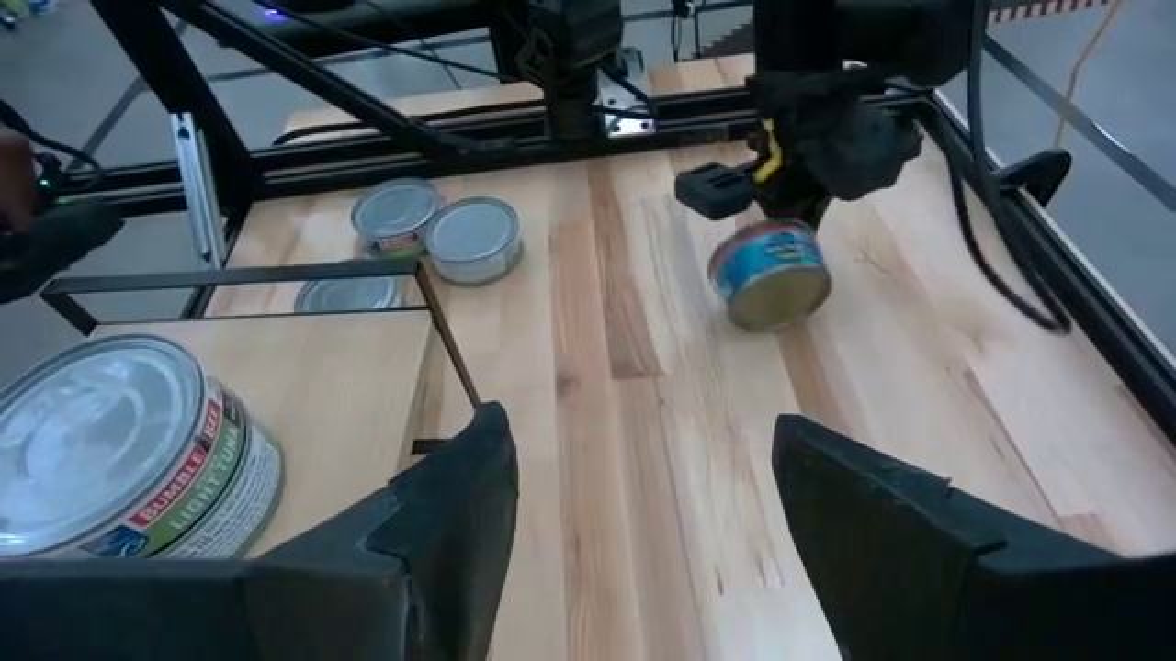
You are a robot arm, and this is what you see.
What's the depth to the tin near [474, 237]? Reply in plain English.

Its depth is about 52.6 cm.

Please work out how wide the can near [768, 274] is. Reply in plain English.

That'd be about 7.6 cm.

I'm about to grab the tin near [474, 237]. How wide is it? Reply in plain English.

I'd estimate 8.2 cm.

